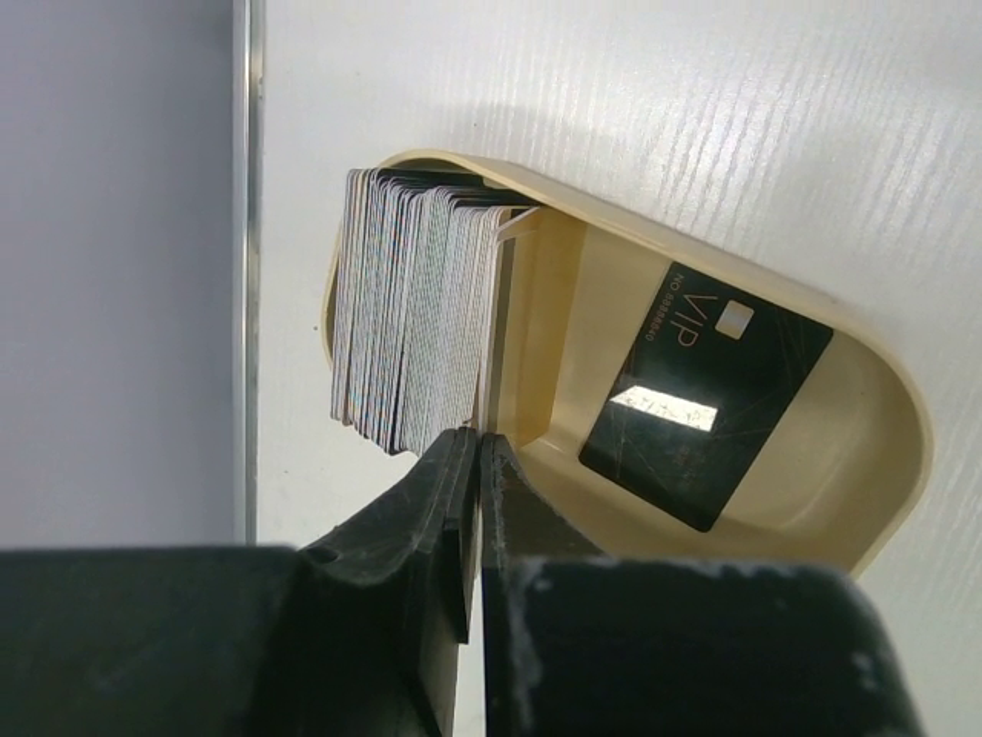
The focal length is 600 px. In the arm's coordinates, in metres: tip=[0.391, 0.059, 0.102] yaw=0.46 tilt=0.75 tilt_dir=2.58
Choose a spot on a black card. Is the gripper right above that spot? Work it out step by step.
Black card: pixel (721, 360)
Where the gripper would land: (585, 365)
Offset right in the picture: about 0.047 m
Offset up in the picture: about 0.008 m
Picture right, in the arm's axes = (cos(yaw), sin(yaw)) = (cos(0.46), sin(0.46)) = (0.896, 0.444)
Picture up, in the arm's axes = (-sin(yaw), cos(yaw)) = (-0.444, 0.896)
Move = offset right * picture right + offset up * picture up = 0.047 * (0.896, 0.444) + 0.008 * (-0.444, 0.896) = (0.039, 0.028) m
Goal = tip + move = (0.391, 0.059) + (0.039, 0.028) = (0.430, 0.087) m
Distance to move = sqrt(0.039^2 + 0.028^2) = 0.048 m
Lined up (within 0.02 m)? 0.048 >= 0.02, so no
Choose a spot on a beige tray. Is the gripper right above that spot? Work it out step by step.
Beige tray: pixel (837, 476)
Where the gripper would land: (585, 365)
Offset right in the picture: about 0.086 m
Offset up in the picture: about -0.028 m
Picture right, in the arm's axes = (cos(yaw), sin(yaw)) = (cos(0.46), sin(0.46)) = (0.896, 0.444)
Picture up, in the arm's axes = (-sin(yaw), cos(yaw)) = (-0.444, 0.896)
Move = offset right * picture right + offset up * picture up = 0.086 * (0.896, 0.444) + (-0.028) * (-0.444, 0.896) = (0.089, 0.013) m
Goal = tip + move = (0.391, 0.059) + (0.089, 0.013) = (0.480, 0.072) m
Distance to move = sqrt(0.089^2 + 0.013^2) = 0.090 m
Lined up (within 0.02 m)? 0.090 >= 0.02, so no
